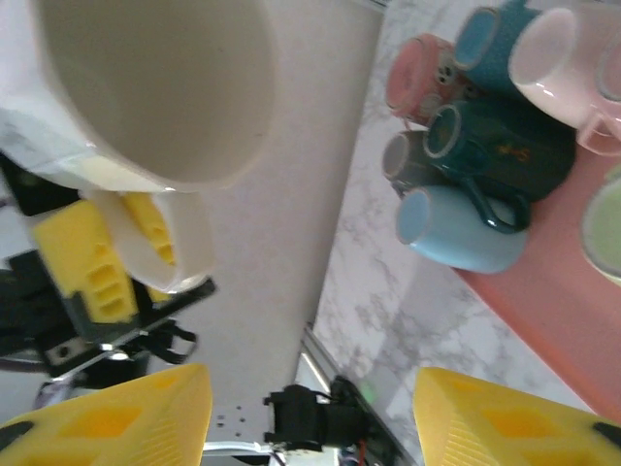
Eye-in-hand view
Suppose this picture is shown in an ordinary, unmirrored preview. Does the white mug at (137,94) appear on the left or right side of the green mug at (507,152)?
left
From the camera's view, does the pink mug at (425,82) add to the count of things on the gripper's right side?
yes
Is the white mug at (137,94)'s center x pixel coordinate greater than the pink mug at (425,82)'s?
no
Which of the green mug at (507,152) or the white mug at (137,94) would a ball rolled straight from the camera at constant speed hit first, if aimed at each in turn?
the white mug
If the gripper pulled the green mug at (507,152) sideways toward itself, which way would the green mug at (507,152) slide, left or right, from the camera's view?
left
